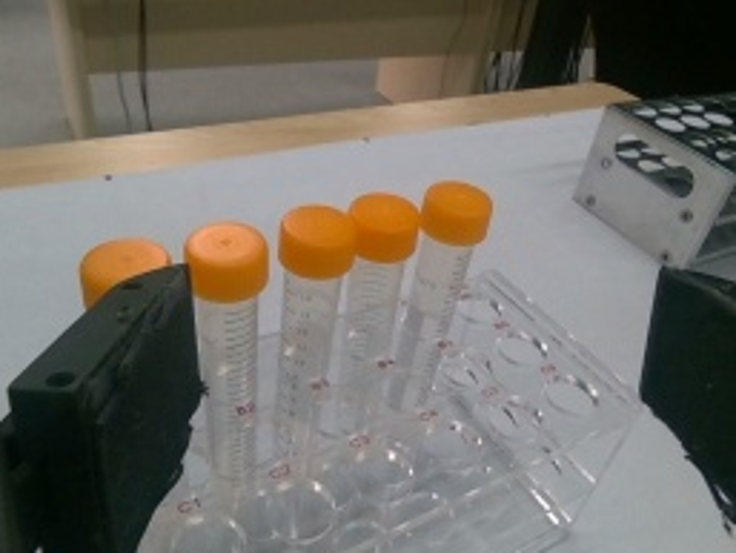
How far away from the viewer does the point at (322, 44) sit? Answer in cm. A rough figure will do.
166 centimeters
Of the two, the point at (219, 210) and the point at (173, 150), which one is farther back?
The point at (173, 150)
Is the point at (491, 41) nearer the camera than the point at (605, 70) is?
No
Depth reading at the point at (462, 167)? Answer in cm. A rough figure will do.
48 centimeters
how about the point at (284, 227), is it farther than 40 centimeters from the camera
No
